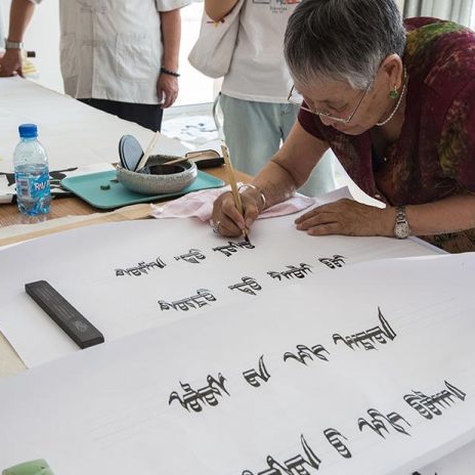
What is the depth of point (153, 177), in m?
1.355
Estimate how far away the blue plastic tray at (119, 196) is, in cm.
140.1
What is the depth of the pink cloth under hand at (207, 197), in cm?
126.0
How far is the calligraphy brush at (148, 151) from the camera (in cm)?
141.4
